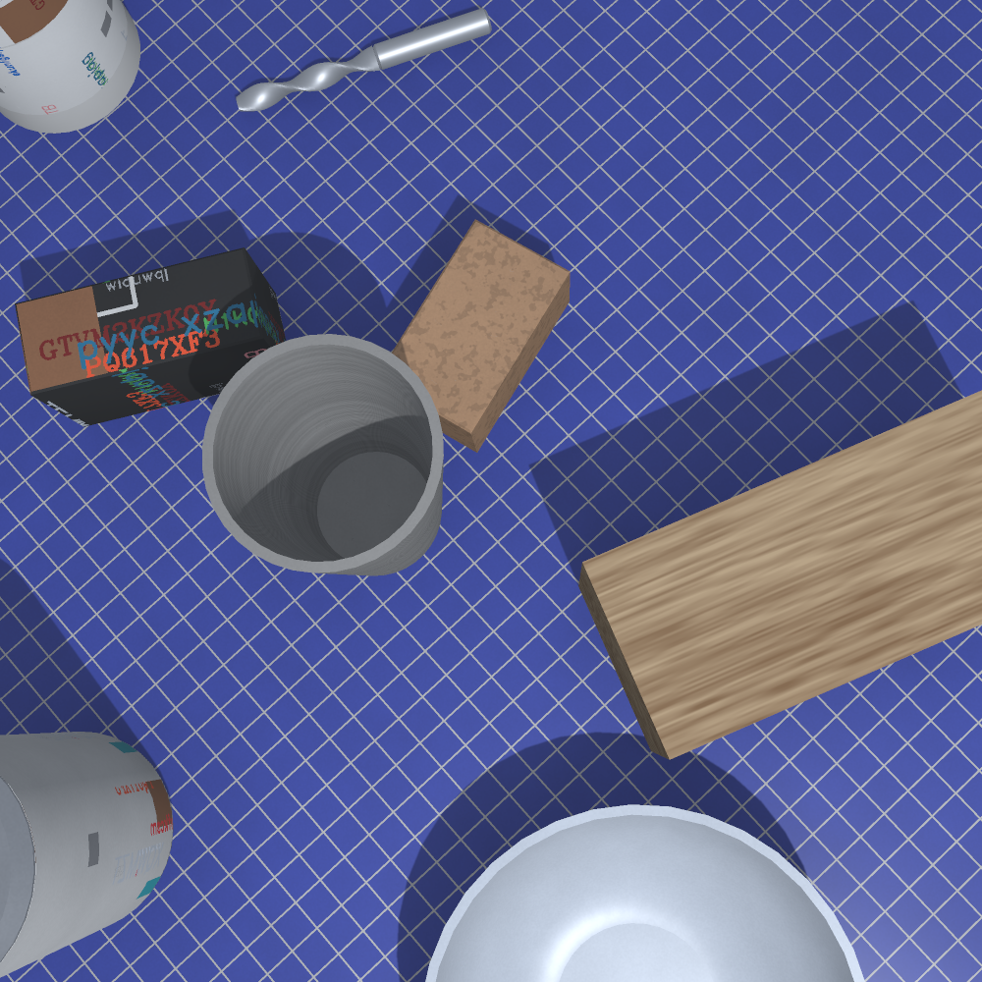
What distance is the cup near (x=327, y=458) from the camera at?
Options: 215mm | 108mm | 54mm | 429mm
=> 429mm
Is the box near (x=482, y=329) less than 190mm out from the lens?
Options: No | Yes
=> No
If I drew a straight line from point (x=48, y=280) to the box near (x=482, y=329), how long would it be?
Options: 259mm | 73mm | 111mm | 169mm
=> 169mm
